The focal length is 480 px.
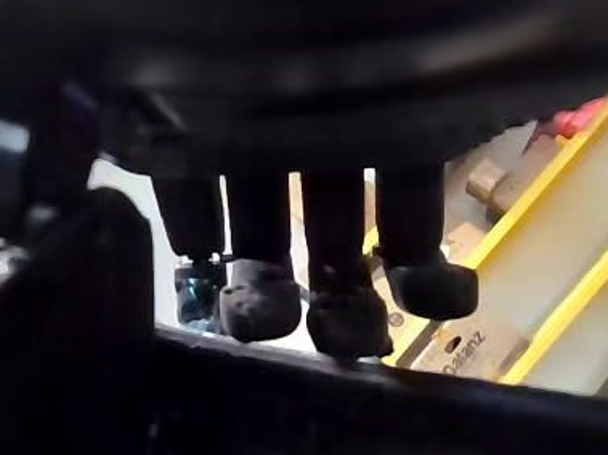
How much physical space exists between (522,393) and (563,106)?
0.127 feet

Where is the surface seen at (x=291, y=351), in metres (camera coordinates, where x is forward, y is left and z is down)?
(0.081, 0.002, 0.022)

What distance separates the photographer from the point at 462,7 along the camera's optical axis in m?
0.050

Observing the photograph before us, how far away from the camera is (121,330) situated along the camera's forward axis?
6.3 cm

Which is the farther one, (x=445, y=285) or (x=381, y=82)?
(x=445, y=285)

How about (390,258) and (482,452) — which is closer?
(482,452)

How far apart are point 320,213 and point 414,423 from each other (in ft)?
0.212

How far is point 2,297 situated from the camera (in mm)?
46

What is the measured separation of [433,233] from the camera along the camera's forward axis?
0.429 feet

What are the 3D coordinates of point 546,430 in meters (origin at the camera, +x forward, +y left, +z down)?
(0.062, -0.031, 0.026)

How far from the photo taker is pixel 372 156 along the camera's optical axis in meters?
0.073

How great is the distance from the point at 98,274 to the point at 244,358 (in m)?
0.030

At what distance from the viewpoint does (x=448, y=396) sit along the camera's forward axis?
69mm

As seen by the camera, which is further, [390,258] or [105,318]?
[390,258]

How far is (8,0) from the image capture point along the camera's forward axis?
4.4 cm

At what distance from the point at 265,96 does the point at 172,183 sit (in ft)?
0.192

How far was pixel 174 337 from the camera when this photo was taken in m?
0.084

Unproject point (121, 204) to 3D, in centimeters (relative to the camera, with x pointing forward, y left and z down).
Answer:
(6.3, 2.4, -0.3)

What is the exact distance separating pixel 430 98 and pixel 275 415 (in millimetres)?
51

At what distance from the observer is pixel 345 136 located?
6.6 cm
